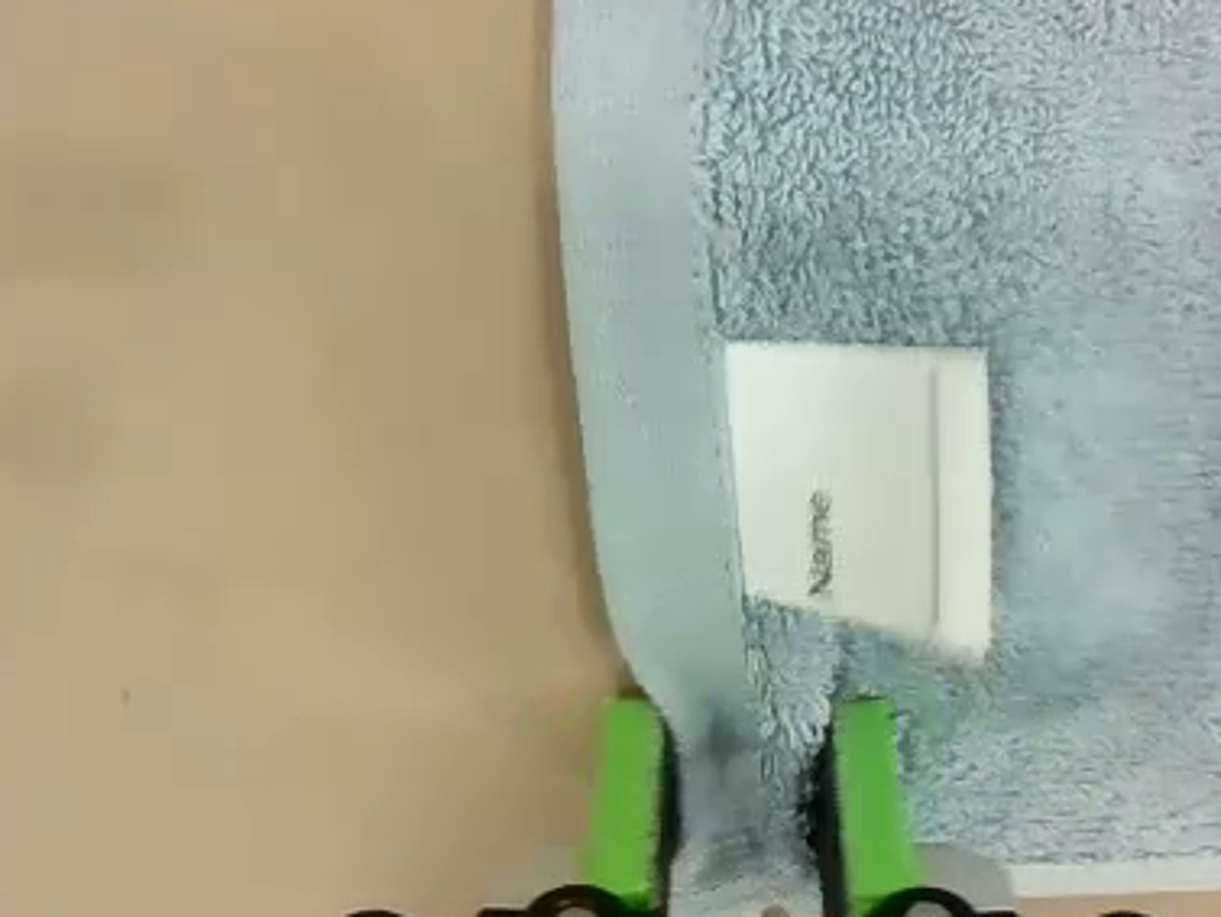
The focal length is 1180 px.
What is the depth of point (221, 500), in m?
0.14
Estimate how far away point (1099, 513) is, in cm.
14.4
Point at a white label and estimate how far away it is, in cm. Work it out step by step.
Pixel: (859, 442)
Endpoints: (858, 348), (858, 620)
Apparent span = 620 - 348 = 272 px
Real span: about 3.4 cm
Distance = focal length * real span / apparent span = 1180 * 3.4 / 272 = 14.8 cm
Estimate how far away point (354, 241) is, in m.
0.13
